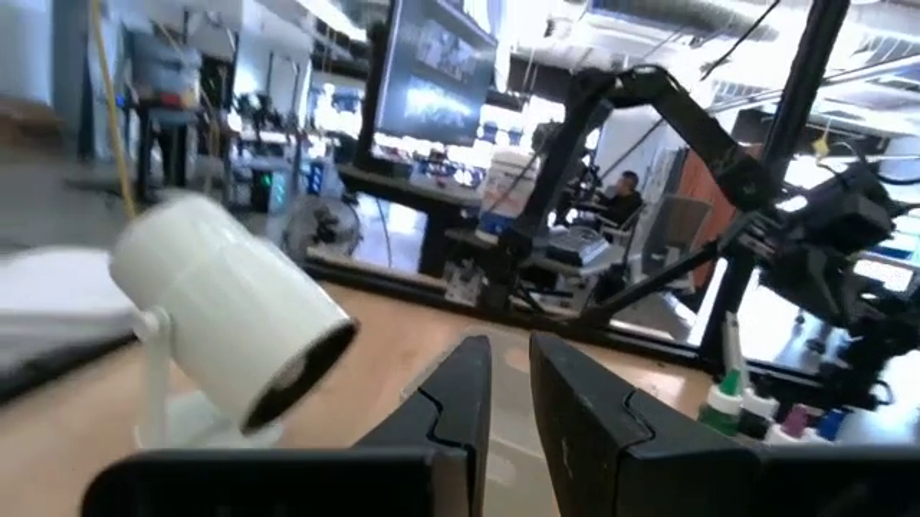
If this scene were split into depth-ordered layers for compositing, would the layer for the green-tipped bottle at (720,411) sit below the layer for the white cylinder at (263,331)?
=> Yes
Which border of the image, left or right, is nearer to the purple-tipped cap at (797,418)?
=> Right
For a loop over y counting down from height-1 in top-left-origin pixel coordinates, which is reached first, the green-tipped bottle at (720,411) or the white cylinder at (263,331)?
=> The green-tipped bottle
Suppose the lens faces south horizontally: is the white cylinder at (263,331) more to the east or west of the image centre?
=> East
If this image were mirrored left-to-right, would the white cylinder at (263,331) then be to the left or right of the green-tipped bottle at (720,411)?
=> Right
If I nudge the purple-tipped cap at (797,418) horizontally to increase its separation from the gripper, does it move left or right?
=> Right
